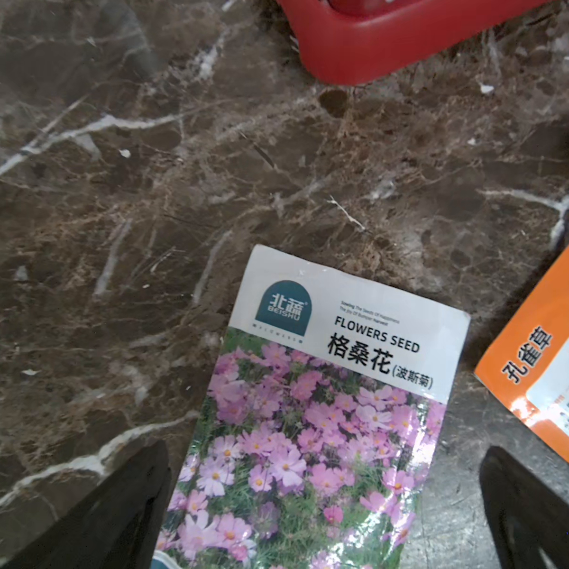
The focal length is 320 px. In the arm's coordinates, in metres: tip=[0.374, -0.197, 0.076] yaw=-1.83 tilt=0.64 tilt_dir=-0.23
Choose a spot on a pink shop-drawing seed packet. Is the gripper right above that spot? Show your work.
Pink shop-drawing seed packet: at (303, 472)
Spot straight below the gripper: (322, 417)
Offset right in the image ≈ -0.009 m
Offset up in the image ≈ -0.023 m
Image right, in the arm's axes = (cos(yaw), sin(yaw)) = (cos(-1.83), sin(-1.83)) = (-0.256, -0.967)
Image up, in the arm's axes = (-sin(yaw), cos(yaw)) = (0.967, -0.256)
Move = offset right · image right + offset up · image up = -0.009 · (-0.256, -0.967) + (-0.023) · (0.967, -0.256) = (-0.020, 0.015) m
Target = tip + move = (0.374, -0.197) + (-0.020, 0.015) = (0.354, -0.182) m
Distance to move = √((-0.020)² + 0.015²) = 0.025 m
Lined up (within 0.02 m)? 0.025 ≥ 0.02, so no
